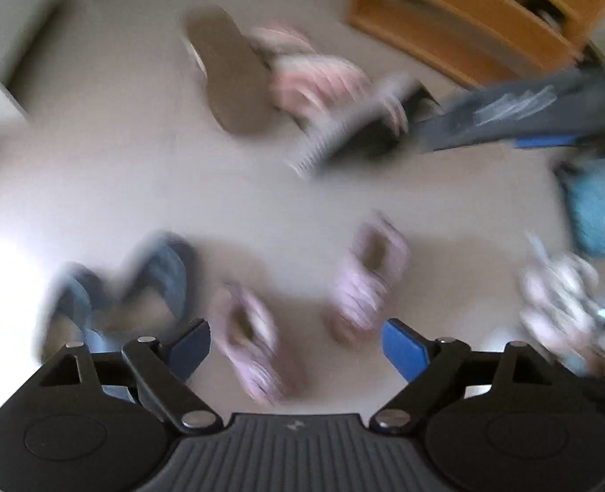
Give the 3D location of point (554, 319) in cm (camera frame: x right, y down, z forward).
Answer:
(39.4, 11.5, 38.7)

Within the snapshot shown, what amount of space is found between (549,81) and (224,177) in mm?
429

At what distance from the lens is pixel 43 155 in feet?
1.476

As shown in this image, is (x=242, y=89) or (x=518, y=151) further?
(x=518, y=151)

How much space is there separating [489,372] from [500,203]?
517 millimetres

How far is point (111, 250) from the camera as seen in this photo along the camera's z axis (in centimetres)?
41.6

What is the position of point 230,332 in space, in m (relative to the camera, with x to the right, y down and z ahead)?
(-0.079, 0.095, 0.344)

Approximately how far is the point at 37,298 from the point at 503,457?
56.9 centimetres

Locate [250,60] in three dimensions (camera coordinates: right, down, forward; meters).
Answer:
(-0.080, -0.289, 0.444)

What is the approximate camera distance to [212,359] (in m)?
0.386

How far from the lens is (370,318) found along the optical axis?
1.199 feet

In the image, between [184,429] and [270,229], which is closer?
[184,429]

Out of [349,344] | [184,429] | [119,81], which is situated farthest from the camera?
[119,81]

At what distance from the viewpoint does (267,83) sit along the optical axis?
0.448 meters

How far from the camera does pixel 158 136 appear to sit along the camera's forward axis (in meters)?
0.474

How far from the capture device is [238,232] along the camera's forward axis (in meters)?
0.438

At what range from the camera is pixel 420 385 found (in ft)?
0.233

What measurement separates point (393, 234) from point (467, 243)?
6.10 inches

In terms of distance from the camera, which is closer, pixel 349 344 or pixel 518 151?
pixel 349 344

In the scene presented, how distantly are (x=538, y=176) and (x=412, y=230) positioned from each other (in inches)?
13.51

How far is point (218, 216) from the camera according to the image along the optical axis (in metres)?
0.443

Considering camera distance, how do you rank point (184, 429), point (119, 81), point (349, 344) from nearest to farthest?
point (184, 429)
point (349, 344)
point (119, 81)

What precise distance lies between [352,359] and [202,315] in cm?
20.3
